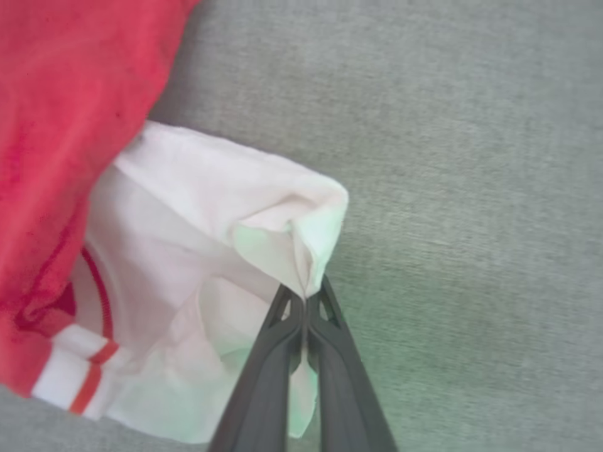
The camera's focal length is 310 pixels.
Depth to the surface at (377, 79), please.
13.3 cm
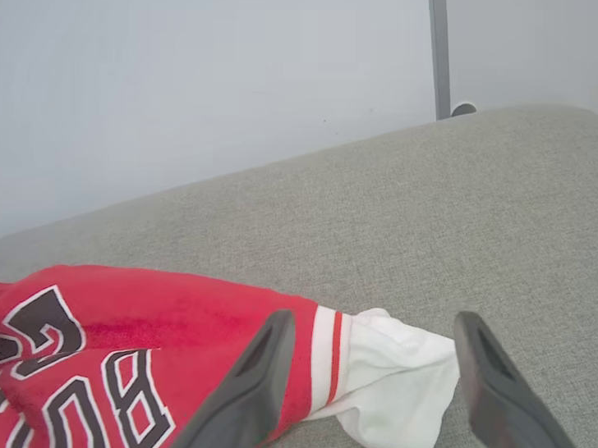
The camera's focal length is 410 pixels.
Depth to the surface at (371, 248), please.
29.8 cm
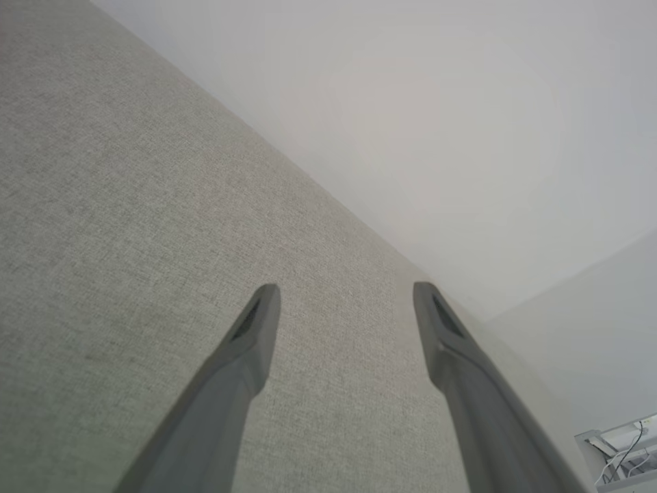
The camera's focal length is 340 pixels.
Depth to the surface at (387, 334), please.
27.1 cm
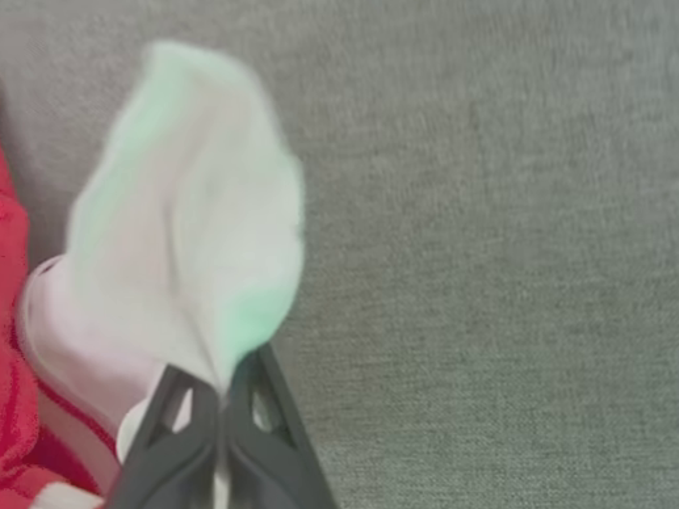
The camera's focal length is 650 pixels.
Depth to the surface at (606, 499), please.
16.5 cm
